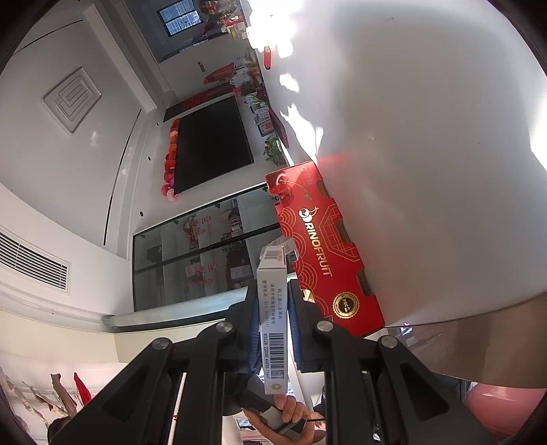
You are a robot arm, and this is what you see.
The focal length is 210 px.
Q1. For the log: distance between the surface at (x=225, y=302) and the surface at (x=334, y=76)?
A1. About 1.25m

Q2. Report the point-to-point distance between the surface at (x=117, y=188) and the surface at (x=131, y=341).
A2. About 1.94m

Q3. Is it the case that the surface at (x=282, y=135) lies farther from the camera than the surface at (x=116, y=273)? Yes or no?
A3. No

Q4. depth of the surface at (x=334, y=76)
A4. About 0.14m

